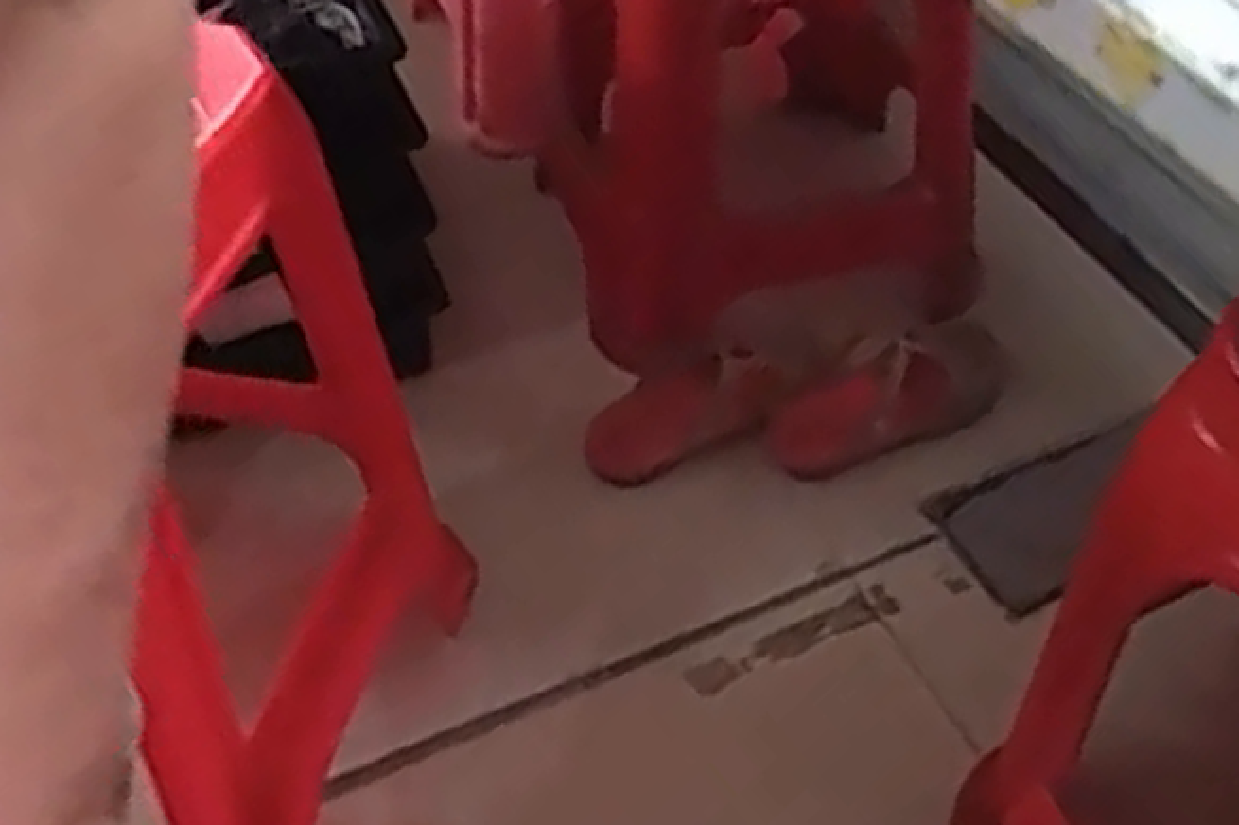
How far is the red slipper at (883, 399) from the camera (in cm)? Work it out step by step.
Opposite edges: (764, 439), (1001, 354)
Physical size parallel to the image plane ≈ 21.5 cm
Size in the image = √((1001 - 764)² + (439 - 354)²) = 252 px
Focal length ≈ 1490 px
Depth = focal length × physical size / size in the image = 1490 × 21.5 / 252 = 127.1 cm
